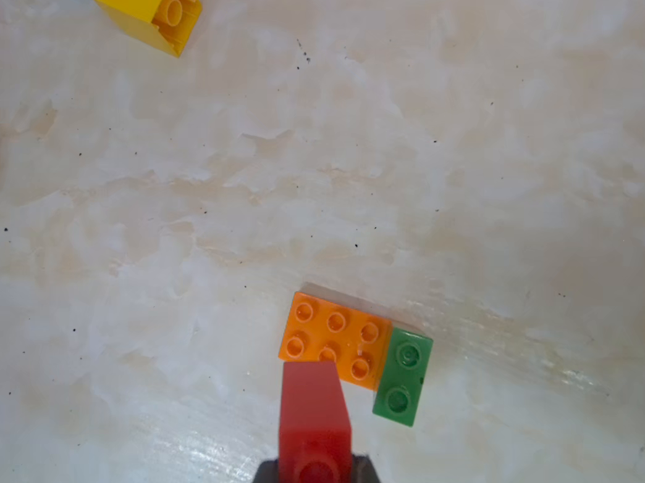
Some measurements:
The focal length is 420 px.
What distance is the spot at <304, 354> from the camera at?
8 in
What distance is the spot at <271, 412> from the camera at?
8 in
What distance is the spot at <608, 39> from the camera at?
8 in
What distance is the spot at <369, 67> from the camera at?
9 in
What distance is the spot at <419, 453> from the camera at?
8 in
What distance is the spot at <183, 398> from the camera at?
8 in
